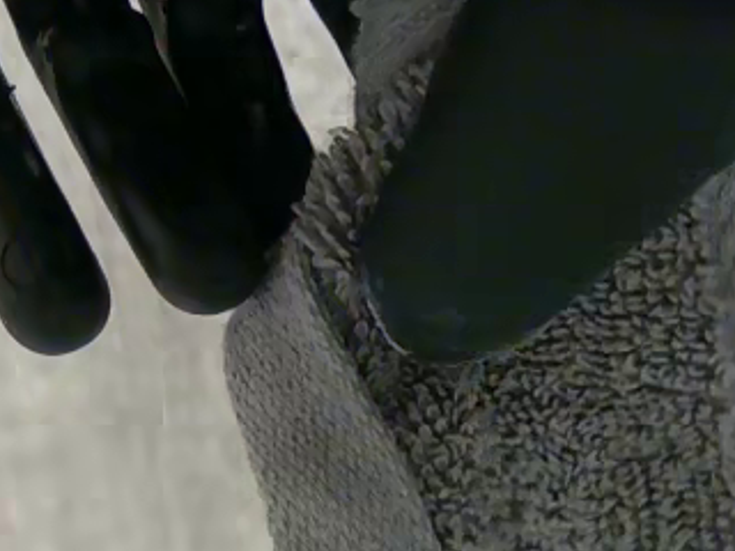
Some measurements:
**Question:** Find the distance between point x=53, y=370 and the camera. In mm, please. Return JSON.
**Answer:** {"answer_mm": 623}

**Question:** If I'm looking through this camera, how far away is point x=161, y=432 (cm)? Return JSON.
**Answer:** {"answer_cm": 64.9}

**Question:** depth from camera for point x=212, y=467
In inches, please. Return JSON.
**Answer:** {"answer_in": 26.0}

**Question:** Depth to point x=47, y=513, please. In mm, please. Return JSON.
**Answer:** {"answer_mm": 610}

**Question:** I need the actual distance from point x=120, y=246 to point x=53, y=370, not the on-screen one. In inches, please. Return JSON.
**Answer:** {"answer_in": 4.0}

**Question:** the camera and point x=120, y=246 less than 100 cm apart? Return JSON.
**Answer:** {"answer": true}

